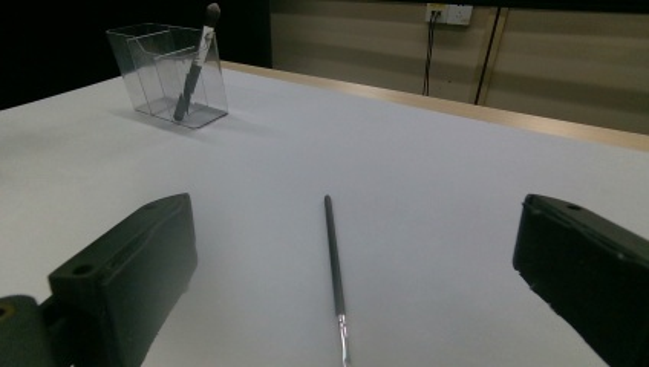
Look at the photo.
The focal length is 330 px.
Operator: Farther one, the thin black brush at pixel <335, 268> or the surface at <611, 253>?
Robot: thin black brush at pixel <335, 268>
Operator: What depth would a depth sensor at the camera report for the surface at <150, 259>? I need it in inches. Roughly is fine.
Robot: 3
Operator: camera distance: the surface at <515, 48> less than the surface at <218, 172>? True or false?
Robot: false
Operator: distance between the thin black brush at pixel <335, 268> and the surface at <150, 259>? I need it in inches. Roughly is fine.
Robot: 6
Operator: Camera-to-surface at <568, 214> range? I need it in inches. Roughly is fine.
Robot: 3
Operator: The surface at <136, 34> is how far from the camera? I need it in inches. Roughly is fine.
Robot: 16
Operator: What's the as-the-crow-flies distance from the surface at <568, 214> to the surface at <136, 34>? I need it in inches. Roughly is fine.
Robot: 19
